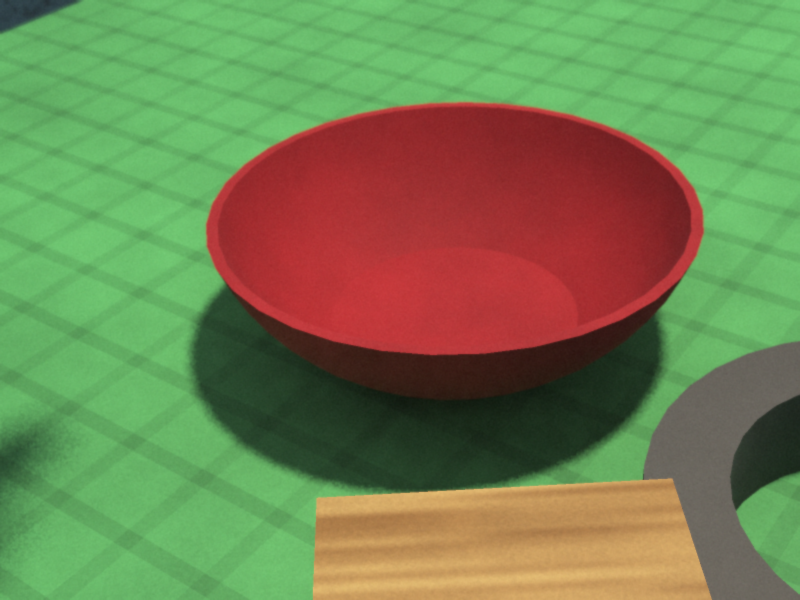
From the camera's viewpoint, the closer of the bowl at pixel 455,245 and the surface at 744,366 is the surface at 744,366.
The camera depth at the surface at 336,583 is 177 millimetres.
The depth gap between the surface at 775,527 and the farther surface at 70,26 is 269 millimetres.
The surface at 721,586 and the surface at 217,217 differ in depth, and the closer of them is the surface at 721,586.
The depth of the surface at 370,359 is 254 millimetres.
